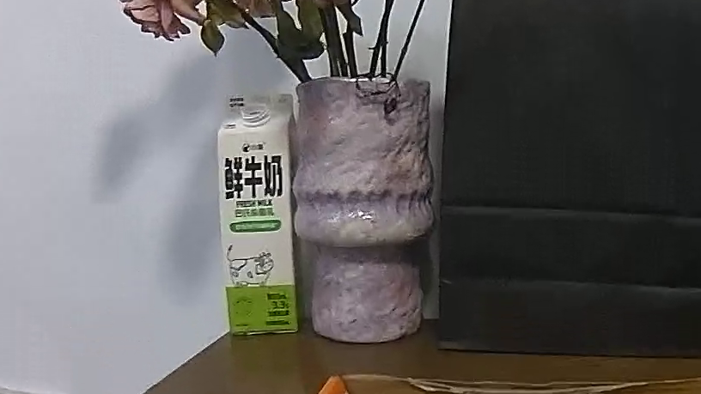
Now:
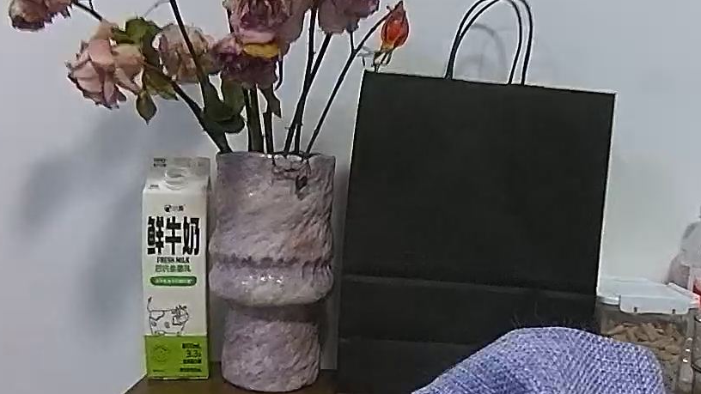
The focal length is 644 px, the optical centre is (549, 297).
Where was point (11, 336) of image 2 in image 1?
[93, 303]
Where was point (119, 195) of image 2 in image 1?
[200, 145]
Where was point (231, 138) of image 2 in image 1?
[310, 65]
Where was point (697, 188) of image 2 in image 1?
out of view
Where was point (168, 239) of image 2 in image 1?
[248, 182]
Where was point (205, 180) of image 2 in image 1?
[287, 117]
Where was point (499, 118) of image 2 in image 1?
[610, 24]
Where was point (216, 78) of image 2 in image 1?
[290, 5]
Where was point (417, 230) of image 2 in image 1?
[525, 152]
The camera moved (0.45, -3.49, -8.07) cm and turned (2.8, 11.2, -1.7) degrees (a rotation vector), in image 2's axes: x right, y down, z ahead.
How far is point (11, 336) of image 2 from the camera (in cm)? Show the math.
Same point in image 1: (93, 303)
Lens distortion: too large to triangulate
Depth ≈ 64.4 cm
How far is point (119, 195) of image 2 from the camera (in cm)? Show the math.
Same point in image 1: (200, 145)
Lens distortion: too large to triangulate
Depth ≈ 64.6 cm
